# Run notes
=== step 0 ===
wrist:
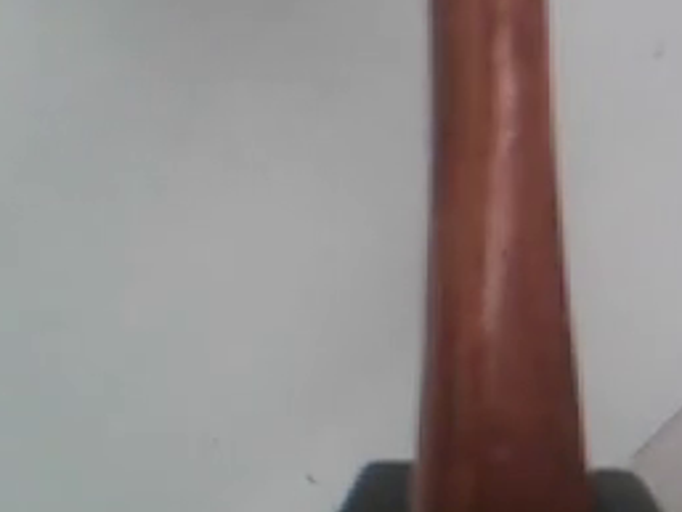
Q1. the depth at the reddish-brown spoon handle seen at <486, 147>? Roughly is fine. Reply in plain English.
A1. Estimated at 0.10 meters.

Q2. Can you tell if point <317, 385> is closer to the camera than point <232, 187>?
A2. no

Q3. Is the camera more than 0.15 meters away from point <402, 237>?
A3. yes

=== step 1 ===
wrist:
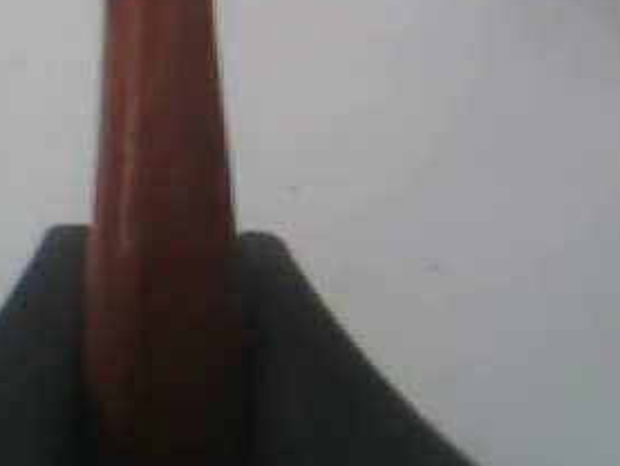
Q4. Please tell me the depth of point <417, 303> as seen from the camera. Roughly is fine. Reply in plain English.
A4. I'd say 0.36 meters.

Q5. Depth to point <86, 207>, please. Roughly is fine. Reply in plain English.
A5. Close to 0.29 meters.

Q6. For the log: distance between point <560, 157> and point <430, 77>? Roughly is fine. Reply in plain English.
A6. Best guess: 0.06 meters.

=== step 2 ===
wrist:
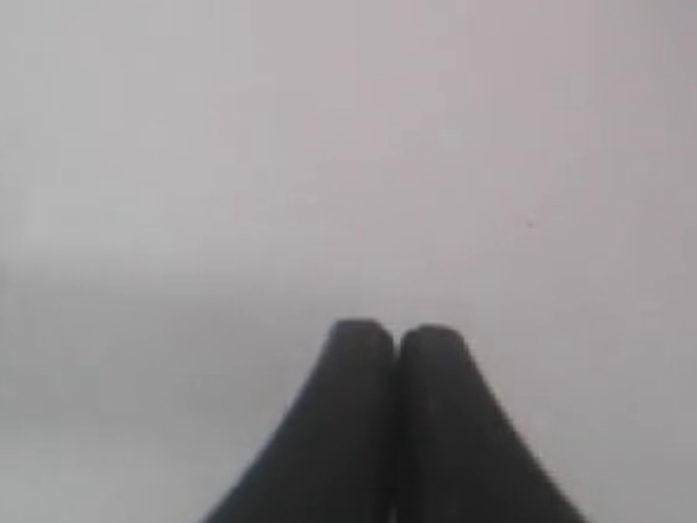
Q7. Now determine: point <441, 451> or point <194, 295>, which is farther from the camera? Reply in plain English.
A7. My answer is point <194, 295>.

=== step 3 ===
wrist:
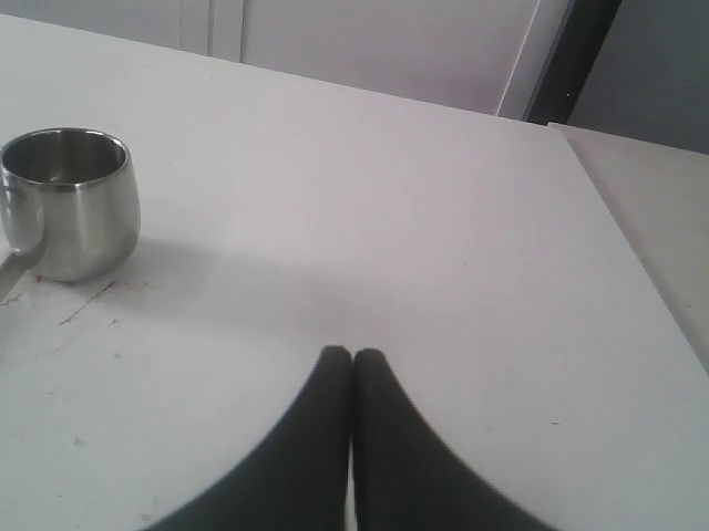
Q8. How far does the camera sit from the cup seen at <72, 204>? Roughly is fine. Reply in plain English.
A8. Approximately 0.32 meters.

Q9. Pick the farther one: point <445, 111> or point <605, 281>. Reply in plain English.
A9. The more distant is point <445, 111>.

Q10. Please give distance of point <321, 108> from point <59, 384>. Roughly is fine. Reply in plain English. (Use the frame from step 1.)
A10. About 0.23 meters, straight-line.

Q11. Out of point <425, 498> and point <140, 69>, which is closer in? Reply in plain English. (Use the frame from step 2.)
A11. Point <425, 498>, it seems.

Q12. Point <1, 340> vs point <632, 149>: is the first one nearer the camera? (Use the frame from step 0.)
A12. yes

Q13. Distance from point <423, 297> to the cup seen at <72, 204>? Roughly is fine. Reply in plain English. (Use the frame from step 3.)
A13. Roughly 0.24 meters in a straight line.

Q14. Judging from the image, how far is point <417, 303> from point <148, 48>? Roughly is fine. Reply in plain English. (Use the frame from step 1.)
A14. approx 0.27 meters

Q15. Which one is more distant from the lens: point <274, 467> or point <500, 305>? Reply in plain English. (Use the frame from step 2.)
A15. point <500, 305>

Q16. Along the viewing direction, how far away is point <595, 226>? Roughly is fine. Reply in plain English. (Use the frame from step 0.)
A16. 0.38 meters.

